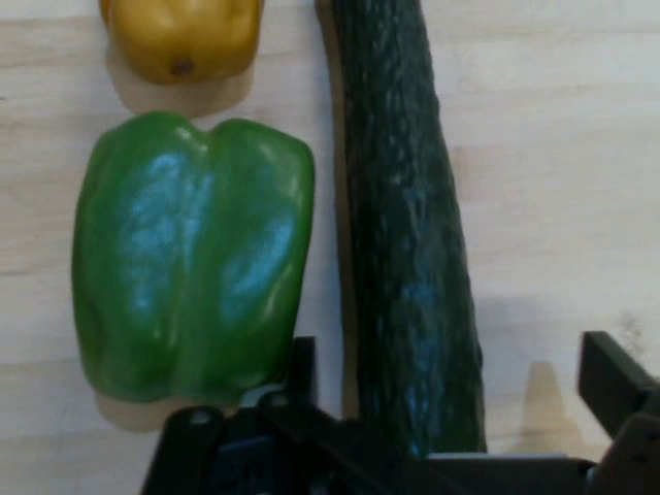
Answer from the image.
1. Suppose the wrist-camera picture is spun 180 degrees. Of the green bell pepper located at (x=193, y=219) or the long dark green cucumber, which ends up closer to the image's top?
The long dark green cucumber.
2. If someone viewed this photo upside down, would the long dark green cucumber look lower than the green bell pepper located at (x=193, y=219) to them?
No.
